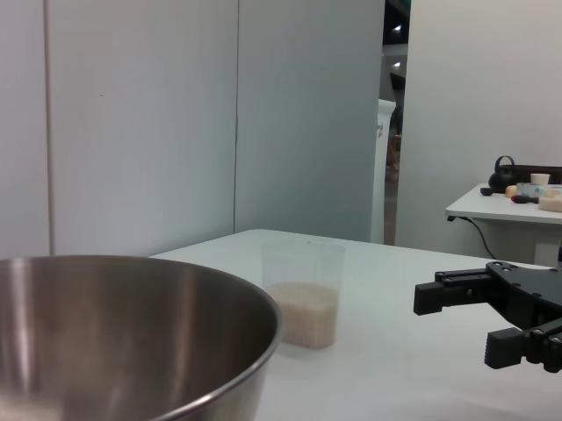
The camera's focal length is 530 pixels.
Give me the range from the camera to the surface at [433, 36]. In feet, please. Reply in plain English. The surface at [433, 36] is at a depth of 8.6 ft.
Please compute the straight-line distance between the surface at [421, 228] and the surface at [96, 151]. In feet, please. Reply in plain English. The distance separating the surface at [421, 228] and the surface at [96, 151] is roughly 7.5 ft.
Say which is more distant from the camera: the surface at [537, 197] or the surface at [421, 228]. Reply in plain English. Comparing the surface at [421, 228] and the surface at [537, 197], the more distant object is the surface at [421, 228].
